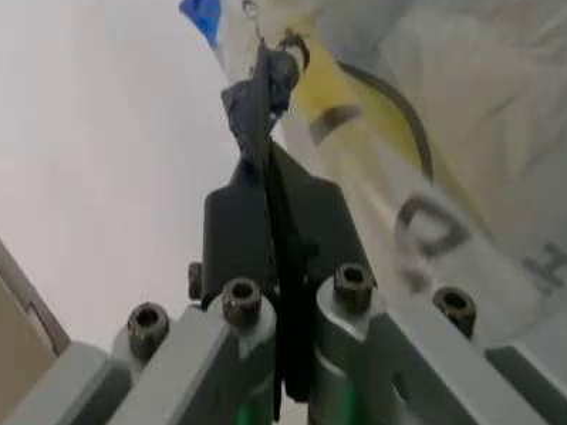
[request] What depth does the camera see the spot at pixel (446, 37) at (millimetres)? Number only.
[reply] 346
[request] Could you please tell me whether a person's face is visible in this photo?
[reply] No, there is no person's face visible in the photo.
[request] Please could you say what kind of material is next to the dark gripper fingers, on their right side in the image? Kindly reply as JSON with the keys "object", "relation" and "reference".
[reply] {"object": "translucent plastic-looking material with yellow areas and dark printed markings", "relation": "next to, on the right", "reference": "dark gripper fingers"}
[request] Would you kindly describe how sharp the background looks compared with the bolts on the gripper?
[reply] The background looks blurry, while the bolts on the gripper look comparatively sharper.
